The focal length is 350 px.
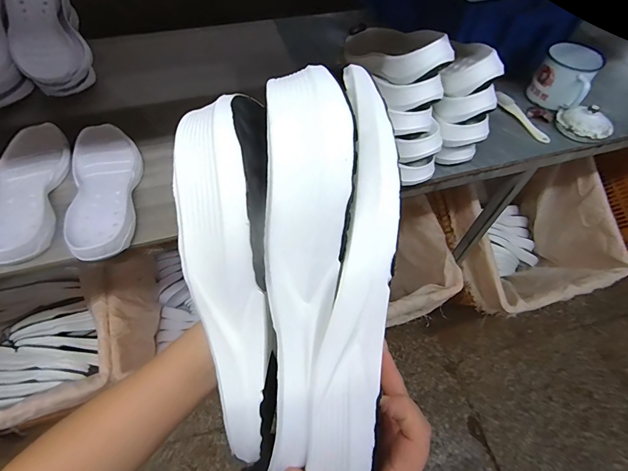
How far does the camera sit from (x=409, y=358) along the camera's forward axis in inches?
55.06

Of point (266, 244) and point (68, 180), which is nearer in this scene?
point (266, 244)

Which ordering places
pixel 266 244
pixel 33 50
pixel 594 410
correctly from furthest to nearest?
1. pixel 594 410
2. pixel 33 50
3. pixel 266 244

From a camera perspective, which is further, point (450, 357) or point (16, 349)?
point (450, 357)

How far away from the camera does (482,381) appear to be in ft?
4.410

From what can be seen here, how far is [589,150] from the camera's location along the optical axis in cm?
69.5

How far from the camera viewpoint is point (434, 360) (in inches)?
54.32

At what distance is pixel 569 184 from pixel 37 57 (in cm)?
147.4

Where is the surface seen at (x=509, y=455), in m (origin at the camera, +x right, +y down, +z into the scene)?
(0.671, 0.754, 1.205)

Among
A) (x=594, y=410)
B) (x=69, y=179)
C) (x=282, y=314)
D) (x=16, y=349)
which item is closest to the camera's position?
(x=282, y=314)

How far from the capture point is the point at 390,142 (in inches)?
7.28

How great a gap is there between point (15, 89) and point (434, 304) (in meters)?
1.107

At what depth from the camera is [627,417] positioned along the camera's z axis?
1285 millimetres

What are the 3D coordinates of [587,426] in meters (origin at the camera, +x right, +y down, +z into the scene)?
(0.967, 0.676, 1.241)

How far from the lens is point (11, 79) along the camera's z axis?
2.244 ft

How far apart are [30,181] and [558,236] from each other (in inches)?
58.94

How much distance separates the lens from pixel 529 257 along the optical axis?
1.307 metres

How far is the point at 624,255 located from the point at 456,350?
2.105 ft

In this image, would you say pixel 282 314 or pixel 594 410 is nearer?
pixel 282 314

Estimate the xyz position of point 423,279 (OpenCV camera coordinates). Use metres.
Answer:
(0.350, 0.141, 1.123)

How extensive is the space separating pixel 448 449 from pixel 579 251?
0.811 m

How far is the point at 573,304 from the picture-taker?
1.517m

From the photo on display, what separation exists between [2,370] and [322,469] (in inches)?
48.03
